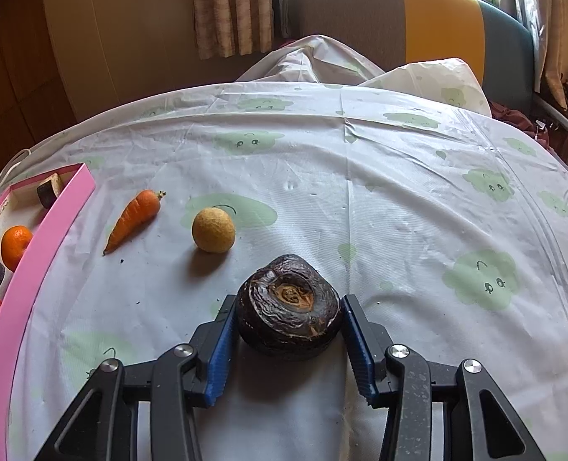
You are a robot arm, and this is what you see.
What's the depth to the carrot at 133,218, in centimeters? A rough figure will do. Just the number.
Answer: 16
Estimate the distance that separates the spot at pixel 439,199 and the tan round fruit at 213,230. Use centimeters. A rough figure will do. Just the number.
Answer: 16
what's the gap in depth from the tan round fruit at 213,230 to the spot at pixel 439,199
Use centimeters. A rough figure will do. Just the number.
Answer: 3
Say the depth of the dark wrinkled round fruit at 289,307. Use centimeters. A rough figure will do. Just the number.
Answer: 10
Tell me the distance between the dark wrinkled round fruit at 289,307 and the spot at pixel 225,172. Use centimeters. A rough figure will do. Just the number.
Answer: 14
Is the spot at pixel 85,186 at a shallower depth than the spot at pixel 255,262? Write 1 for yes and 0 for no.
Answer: 0
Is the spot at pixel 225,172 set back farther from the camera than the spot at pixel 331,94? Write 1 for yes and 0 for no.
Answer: 0
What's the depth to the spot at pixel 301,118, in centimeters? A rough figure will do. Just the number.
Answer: 26
